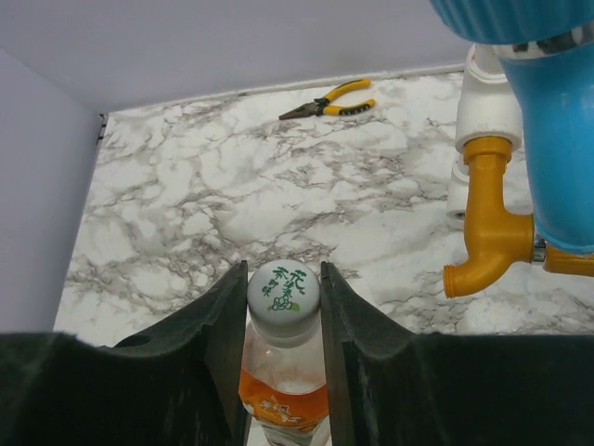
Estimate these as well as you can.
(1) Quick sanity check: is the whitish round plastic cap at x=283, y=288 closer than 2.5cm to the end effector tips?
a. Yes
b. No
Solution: a
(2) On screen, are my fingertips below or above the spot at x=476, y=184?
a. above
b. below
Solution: b
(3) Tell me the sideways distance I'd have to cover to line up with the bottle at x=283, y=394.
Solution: 0.2cm to the left
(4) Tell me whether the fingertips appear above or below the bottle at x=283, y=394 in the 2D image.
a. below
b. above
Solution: b
